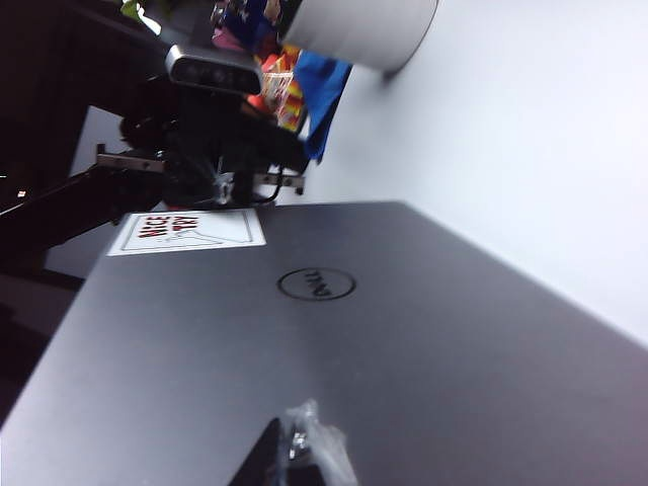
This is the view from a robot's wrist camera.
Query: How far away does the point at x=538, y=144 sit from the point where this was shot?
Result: 29.0 centimeters from the camera.
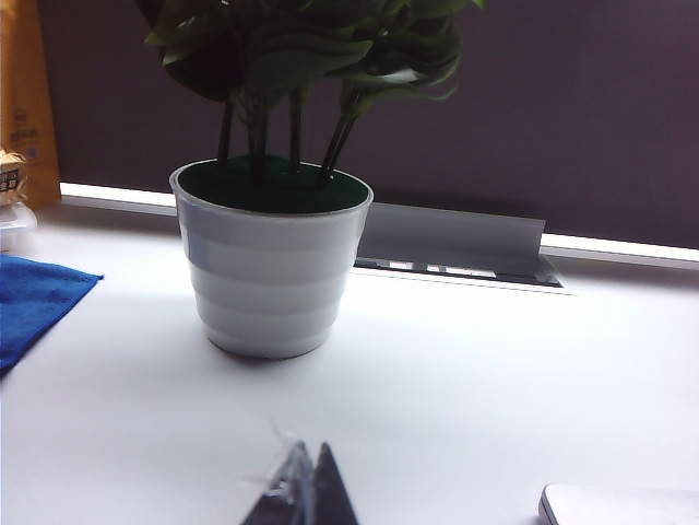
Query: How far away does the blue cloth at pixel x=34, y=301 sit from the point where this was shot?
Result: 44.5 centimeters from the camera.
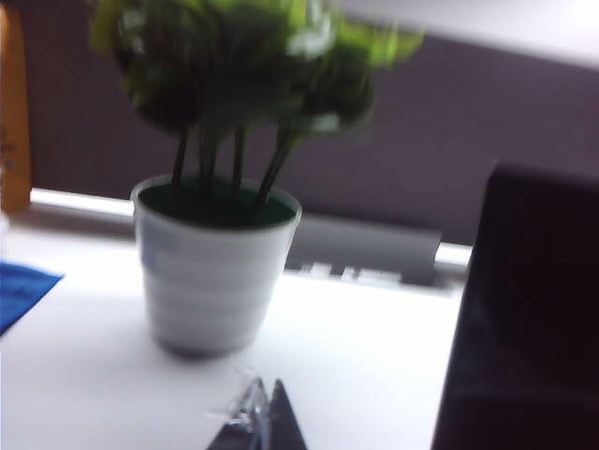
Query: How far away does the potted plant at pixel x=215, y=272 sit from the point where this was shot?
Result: 36.5 centimeters from the camera.
